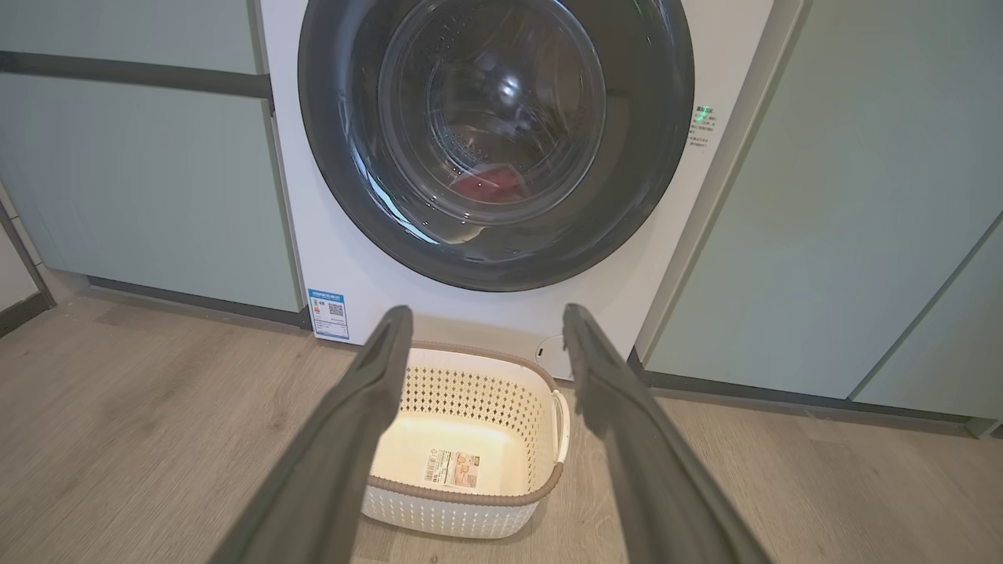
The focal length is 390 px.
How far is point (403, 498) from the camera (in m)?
0.445
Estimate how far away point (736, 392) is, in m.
0.750
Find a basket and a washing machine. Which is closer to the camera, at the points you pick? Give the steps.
Basket: at (472, 451), depth ≈ 63.3 cm
Washing machine: at (499, 126), depth ≈ 54.0 cm
Comparison: 54.0 < 63.3
Closer to the camera: washing machine
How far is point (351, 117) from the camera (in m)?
0.534
